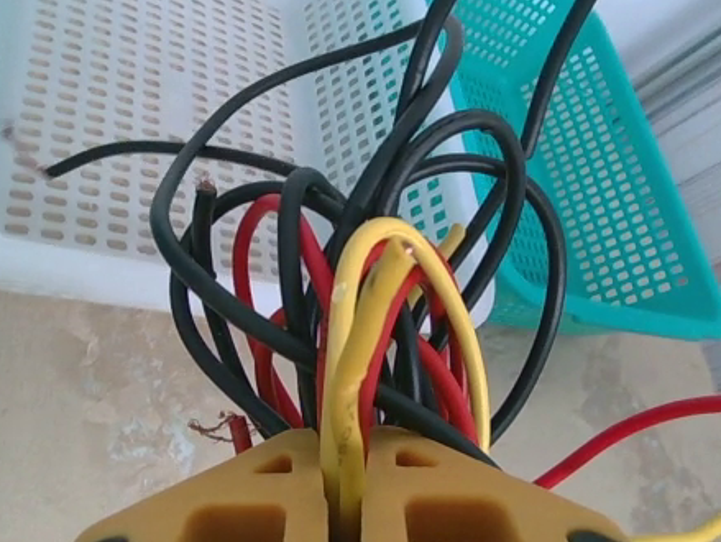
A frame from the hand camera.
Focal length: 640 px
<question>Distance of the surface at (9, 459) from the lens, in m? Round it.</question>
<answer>About 0.26 m.</answer>
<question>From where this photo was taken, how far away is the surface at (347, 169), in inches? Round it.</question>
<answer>About 16 in.</answer>
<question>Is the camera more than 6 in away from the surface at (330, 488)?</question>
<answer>No.</answer>
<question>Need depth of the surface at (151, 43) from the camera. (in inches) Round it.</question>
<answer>About 15 in.</answer>
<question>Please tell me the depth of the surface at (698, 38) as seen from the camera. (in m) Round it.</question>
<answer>About 0.76 m.</answer>
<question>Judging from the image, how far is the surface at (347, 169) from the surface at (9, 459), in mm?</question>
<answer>About 247 mm.</answer>
